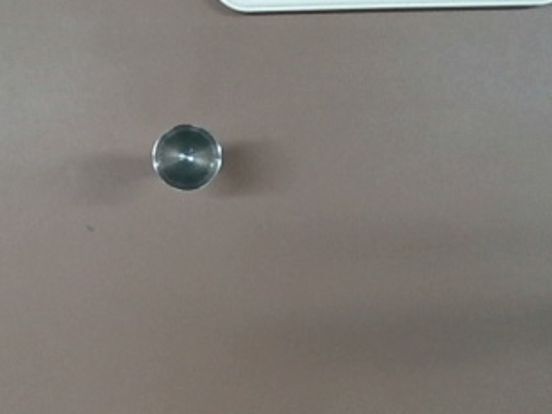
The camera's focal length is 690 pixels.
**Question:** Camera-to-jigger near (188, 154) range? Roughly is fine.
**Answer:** 60 centimeters

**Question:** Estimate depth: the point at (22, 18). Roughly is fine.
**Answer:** 57 centimeters

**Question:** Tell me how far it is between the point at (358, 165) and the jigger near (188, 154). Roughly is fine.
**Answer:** 15 centimeters

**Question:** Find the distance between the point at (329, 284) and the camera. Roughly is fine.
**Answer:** 62 centimeters

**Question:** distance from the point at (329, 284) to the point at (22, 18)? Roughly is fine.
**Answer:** 35 centimeters

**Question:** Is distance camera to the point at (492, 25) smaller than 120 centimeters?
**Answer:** yep

